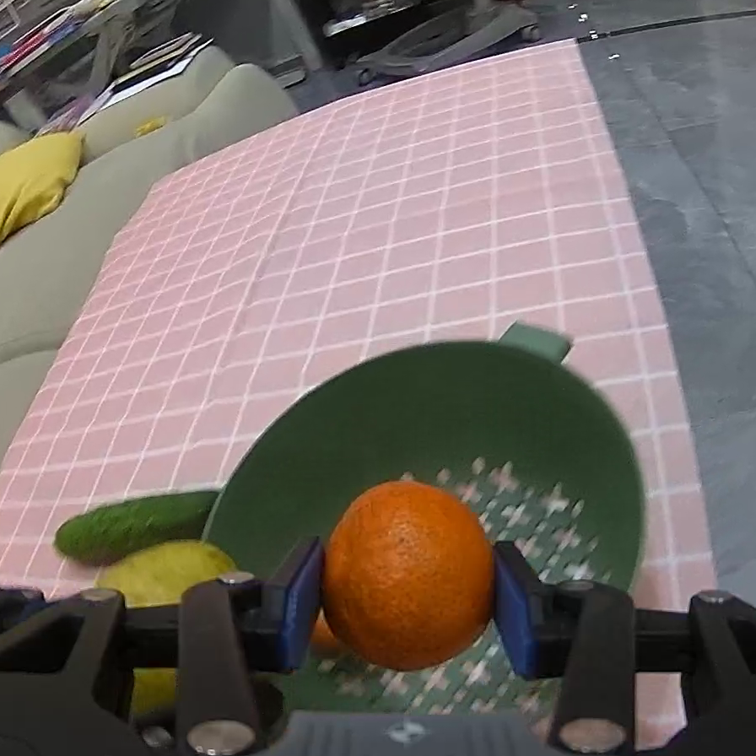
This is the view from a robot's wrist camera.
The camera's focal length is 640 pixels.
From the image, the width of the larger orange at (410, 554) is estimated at 0.035 metres.
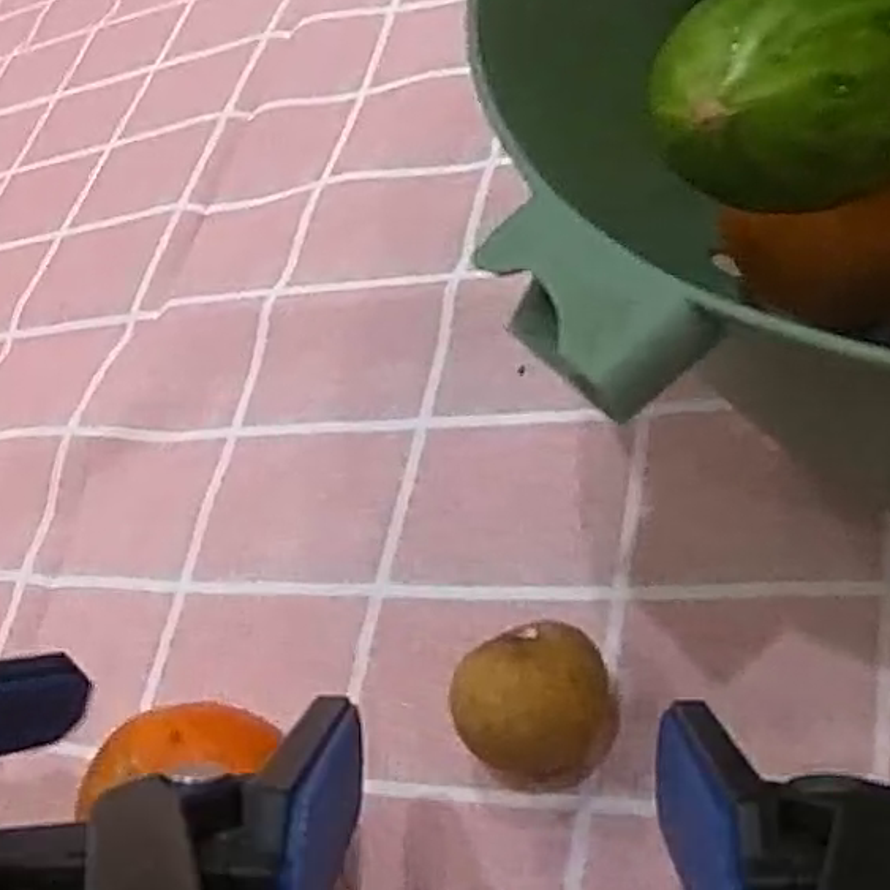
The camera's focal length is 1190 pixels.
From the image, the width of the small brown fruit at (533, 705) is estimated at 0.025 metres.
